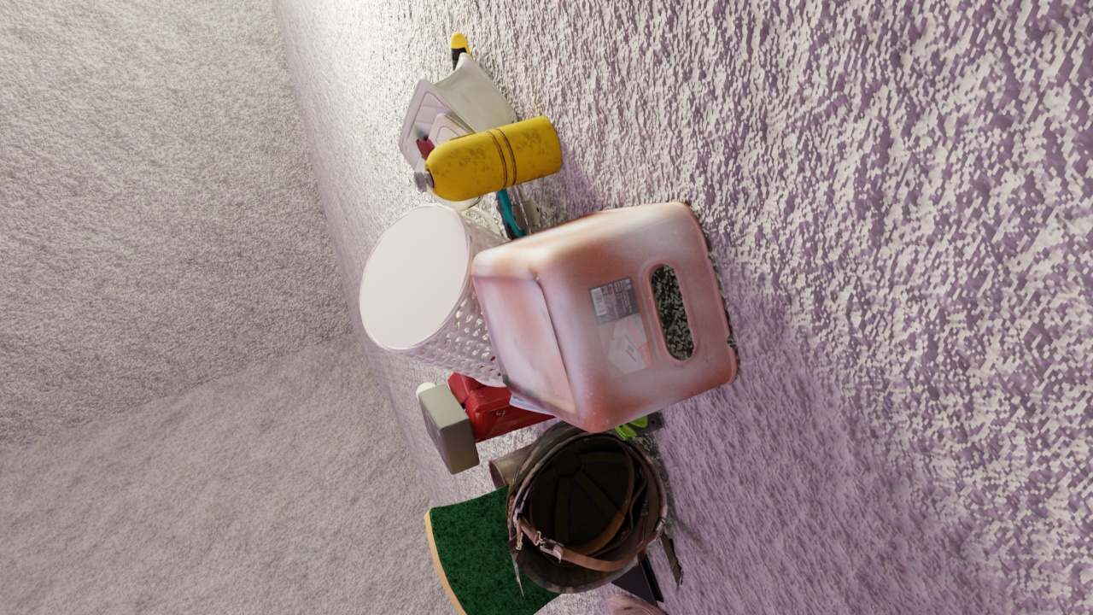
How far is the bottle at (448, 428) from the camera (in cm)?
116.9
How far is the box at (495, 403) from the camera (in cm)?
114.8
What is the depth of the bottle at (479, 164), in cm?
90.1
